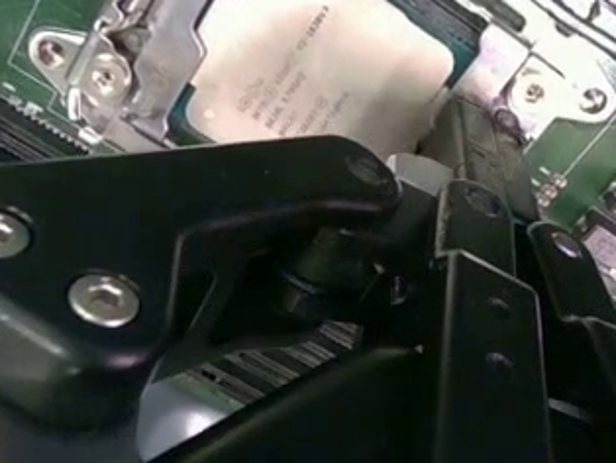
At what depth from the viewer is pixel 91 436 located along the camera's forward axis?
73 mm

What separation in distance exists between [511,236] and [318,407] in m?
0.05

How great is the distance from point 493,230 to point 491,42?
4.6 cm

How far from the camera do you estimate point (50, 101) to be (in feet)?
0.56

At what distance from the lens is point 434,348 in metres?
0.08

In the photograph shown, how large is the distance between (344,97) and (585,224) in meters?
0.06

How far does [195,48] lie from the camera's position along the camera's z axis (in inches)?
5.95

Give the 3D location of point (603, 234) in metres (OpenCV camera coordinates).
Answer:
(0.062, 0.001, 0.157)

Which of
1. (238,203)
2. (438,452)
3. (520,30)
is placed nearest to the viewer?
(438,452)

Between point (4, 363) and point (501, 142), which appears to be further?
point (501, 142)

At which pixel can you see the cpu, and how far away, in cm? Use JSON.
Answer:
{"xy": [312, 48], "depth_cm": 14.7}

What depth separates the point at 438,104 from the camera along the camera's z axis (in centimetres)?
15.0

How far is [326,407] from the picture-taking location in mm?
78

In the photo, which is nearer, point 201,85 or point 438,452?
point 438,452

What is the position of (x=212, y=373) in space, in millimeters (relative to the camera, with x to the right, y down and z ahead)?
(-22, 34, 196)

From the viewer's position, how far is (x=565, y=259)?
0.12m

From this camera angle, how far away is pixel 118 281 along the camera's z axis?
0.08m
